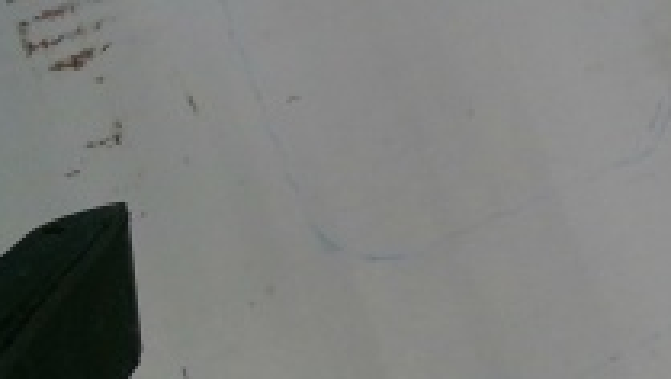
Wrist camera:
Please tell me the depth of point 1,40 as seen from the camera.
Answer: I'd estimate 272 mm.
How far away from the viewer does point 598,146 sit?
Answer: 299 mm, roughly.
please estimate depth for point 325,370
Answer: Somewhere near 265 mm.
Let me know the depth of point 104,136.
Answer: Depth: 270 mm.
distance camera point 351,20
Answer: 294 mm from the camera.
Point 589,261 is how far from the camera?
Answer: 288 mm or so.
